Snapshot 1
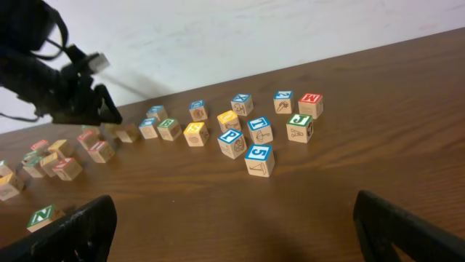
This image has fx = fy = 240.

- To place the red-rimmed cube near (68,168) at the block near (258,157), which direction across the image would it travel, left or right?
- right
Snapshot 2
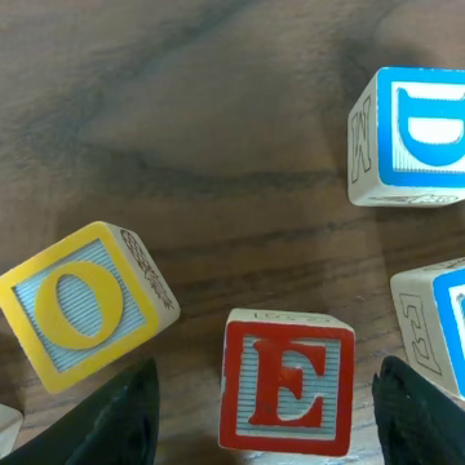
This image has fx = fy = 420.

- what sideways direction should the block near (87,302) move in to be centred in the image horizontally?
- right
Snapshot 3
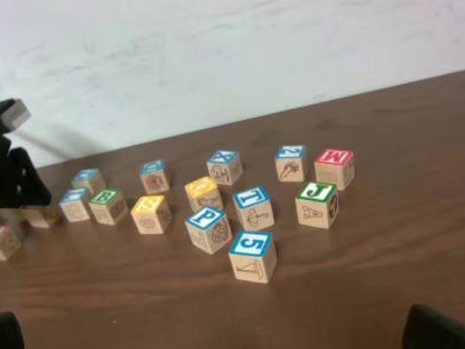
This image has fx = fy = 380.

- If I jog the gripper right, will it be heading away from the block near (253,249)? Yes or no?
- no
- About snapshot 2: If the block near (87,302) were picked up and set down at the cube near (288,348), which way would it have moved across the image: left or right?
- right
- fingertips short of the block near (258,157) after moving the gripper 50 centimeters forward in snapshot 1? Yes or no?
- no
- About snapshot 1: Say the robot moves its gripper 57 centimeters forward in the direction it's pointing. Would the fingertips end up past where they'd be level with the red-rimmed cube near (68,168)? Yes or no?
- yes
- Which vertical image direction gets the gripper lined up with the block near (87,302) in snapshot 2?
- up
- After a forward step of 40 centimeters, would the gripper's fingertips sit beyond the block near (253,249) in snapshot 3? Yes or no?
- yes
